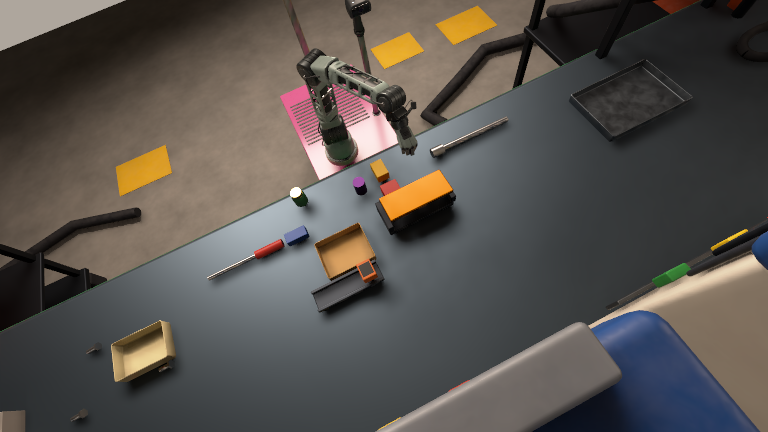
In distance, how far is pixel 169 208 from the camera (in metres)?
2.833

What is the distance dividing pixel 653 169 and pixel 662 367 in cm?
150.2

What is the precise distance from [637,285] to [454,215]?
0.748 metres

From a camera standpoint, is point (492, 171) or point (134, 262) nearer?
point (492, 171)

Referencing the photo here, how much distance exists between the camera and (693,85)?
1747 millimetres

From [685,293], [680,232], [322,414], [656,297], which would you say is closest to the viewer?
[685,293]

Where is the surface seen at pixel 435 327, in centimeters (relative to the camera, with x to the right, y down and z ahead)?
(20.2, 43.8, 141.4)

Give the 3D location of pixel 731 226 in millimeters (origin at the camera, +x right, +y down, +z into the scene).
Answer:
(1387, 42, 1438)

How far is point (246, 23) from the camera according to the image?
3723 mm

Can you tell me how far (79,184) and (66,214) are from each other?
0.928ft

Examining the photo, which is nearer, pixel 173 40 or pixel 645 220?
pixel 645 220

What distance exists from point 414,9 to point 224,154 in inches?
88.77

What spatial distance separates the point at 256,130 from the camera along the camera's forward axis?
307.1cm

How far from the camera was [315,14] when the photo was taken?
3645mm

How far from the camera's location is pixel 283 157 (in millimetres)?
2910

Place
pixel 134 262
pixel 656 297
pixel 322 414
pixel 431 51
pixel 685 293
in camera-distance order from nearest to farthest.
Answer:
pixel 685 293
pixel 656 297
pixel 322 414
pixel 134 262
pixel 431 51

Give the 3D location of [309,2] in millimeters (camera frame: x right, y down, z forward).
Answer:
(-774, -2218, 3743)

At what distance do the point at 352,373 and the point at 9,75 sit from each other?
16.594 ft

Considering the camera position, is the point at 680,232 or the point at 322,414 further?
the point at 680,232

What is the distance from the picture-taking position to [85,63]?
3773mm

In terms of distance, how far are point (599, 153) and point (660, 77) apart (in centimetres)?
55.0

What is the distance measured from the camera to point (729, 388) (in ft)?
2.555

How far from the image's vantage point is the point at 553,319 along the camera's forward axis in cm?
137.3
